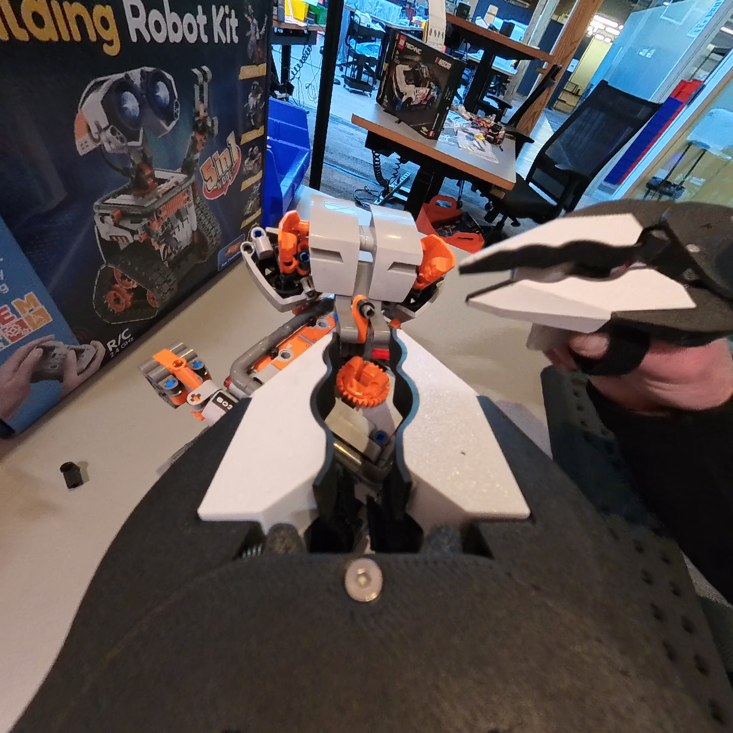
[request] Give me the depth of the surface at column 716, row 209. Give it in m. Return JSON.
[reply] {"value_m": 0.170}
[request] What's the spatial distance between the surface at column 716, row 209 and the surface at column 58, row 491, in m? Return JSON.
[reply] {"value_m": 0.422}
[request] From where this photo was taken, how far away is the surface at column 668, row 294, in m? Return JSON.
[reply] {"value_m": 0.149}
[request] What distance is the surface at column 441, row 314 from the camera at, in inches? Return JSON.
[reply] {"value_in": 16.3}
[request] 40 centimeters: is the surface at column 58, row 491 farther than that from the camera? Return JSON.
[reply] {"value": false}
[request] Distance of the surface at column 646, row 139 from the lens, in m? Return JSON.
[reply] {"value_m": 3.679}
